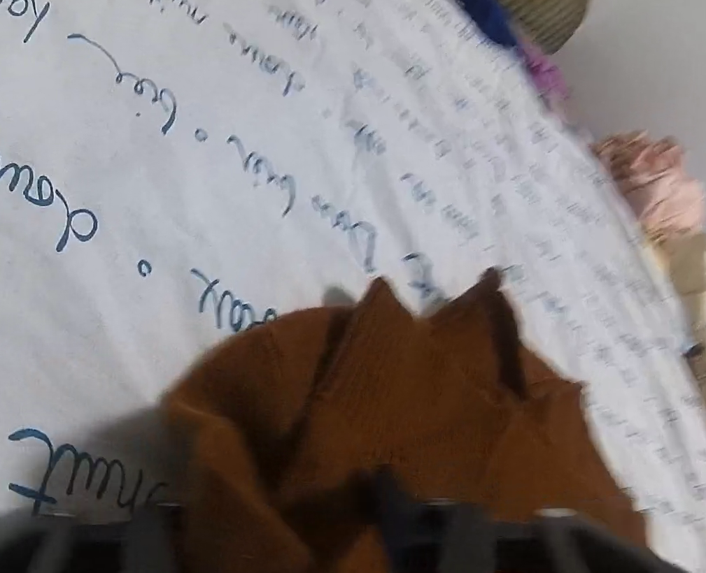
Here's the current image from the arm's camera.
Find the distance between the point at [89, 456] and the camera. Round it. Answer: Depth: 11 cm.
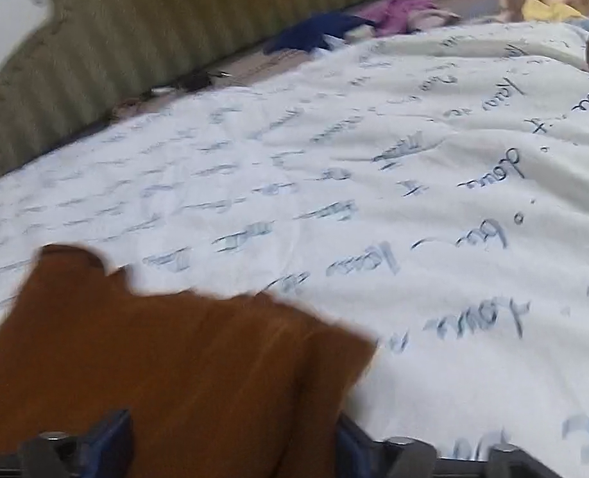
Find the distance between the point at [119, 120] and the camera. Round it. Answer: Depth: 117 cm.
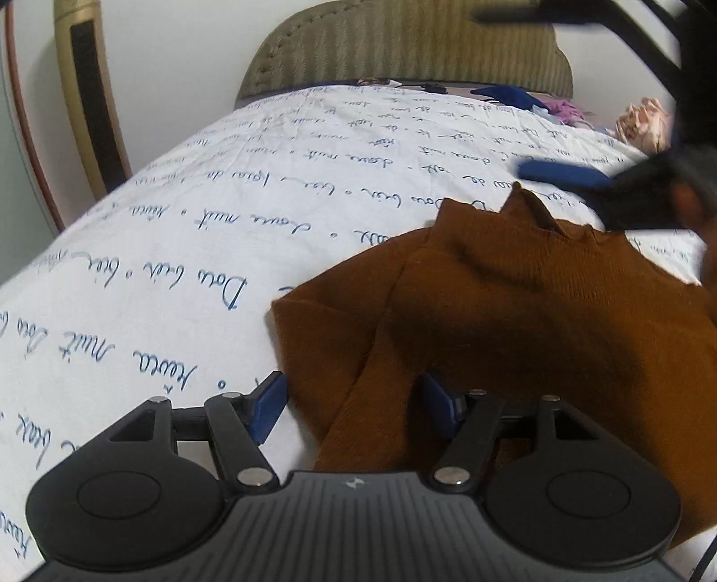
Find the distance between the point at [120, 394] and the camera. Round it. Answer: Depth: 14 cm.
